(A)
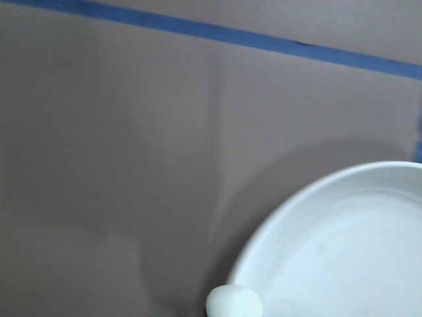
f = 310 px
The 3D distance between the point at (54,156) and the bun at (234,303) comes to 13 cm.
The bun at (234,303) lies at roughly 15 cm from the camera.
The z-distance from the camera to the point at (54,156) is 19 cm.
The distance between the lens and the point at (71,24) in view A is 19 cm.
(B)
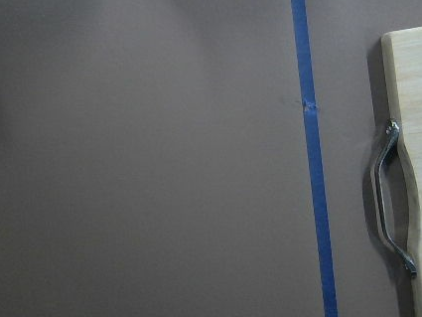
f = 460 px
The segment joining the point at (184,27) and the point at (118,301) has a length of 21 cm.
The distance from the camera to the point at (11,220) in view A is 19 cm.
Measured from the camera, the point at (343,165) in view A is 21 cm away.
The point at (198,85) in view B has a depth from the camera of 34 cm.
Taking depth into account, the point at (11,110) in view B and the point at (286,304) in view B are 25 cm apart.
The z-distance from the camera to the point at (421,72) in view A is 21 cm.
